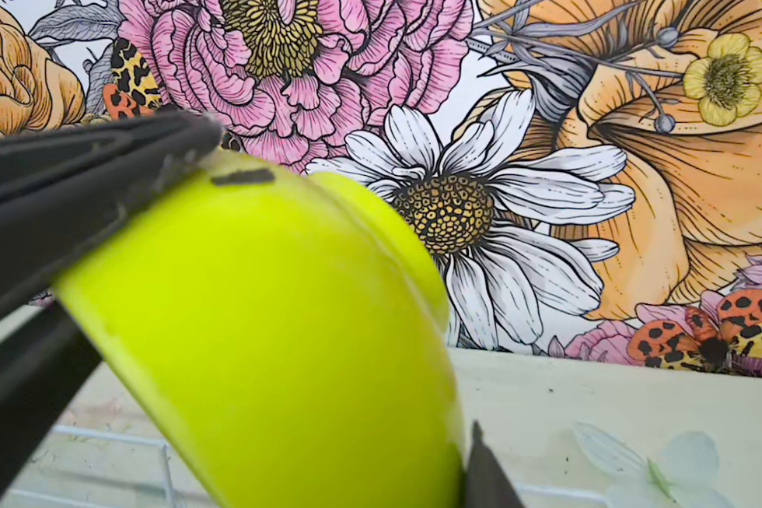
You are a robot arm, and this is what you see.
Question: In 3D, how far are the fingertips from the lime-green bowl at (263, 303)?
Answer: Around 4.6 centimetres to the lime-green bowl at (263, 303).

